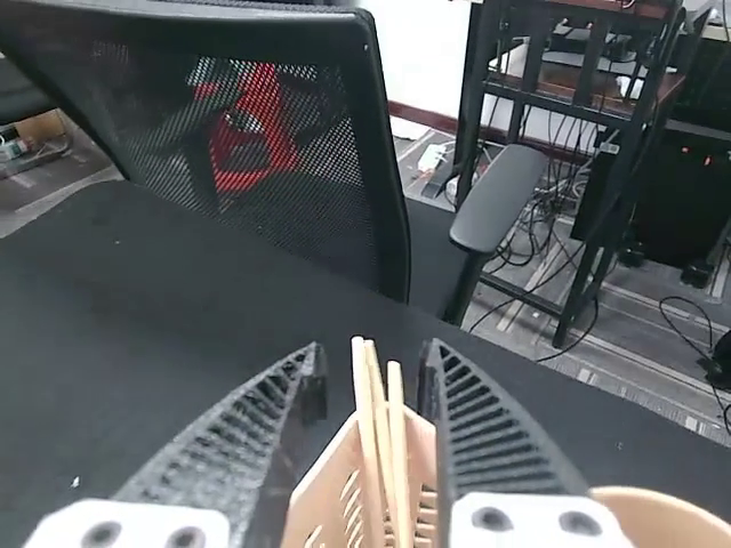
- Which object lies further away from the lens, the office chair at column 229, row 113 or the spot at pixel column 674, row 145?
- The spot at pixel column 674, row 145.
- Which object lies further away from the lens, the spot at pixel column 348, row 409 or the spot at pixel column 692, row 217?
- The spot at pixel column 692, row 217.
- Which object lies further away from the lens, the spot at pixel column 33, row 424 or the spot at pixel column 635, row 258?
- The spot at pixel column 635, row 258.
